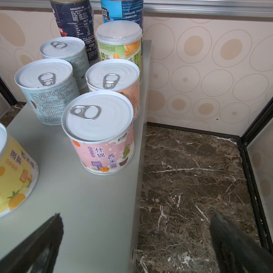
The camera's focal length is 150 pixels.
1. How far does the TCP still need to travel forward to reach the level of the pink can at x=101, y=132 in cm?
7.2
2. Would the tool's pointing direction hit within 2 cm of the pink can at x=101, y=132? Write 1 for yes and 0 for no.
0
